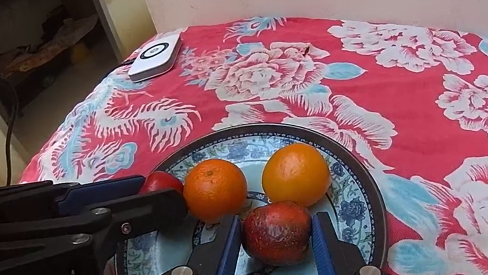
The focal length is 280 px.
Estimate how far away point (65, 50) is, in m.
2.020
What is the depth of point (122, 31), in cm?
122.8
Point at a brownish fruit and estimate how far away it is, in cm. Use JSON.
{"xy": [275, 232], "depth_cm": 11.2}
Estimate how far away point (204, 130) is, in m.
0.217
